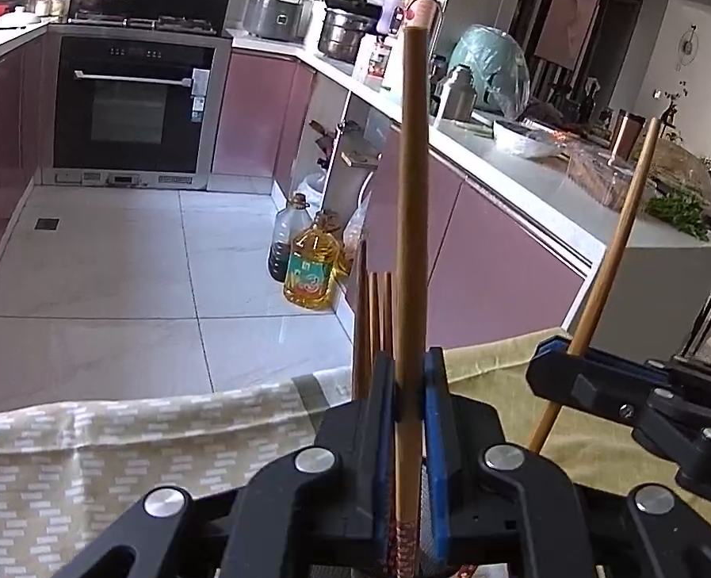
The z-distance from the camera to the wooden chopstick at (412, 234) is 10.7 cm.
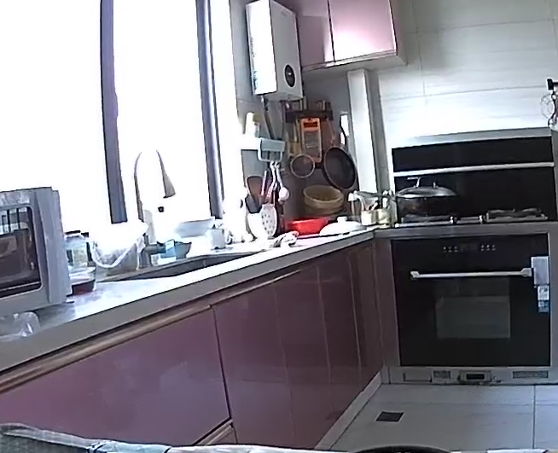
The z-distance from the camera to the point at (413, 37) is 290.0 cm.
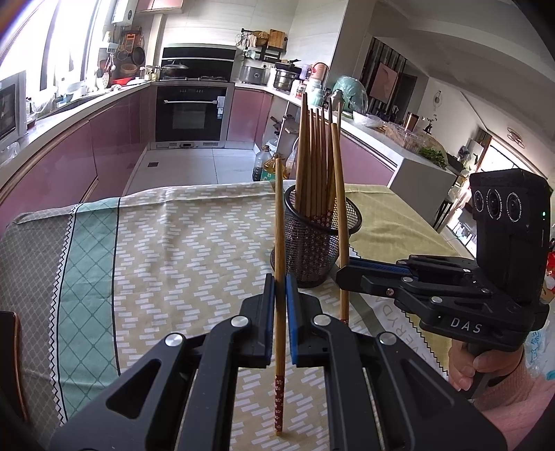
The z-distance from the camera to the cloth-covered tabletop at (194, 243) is 26.9 cm.
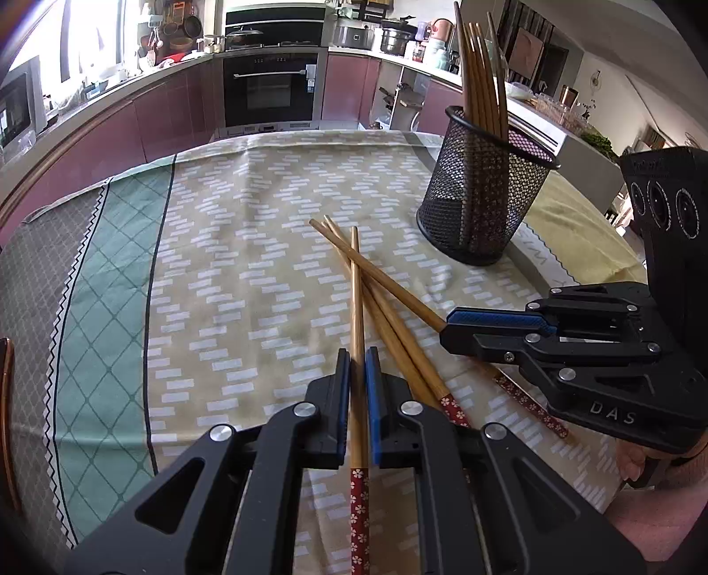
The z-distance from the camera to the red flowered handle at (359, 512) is 8.4 cm.
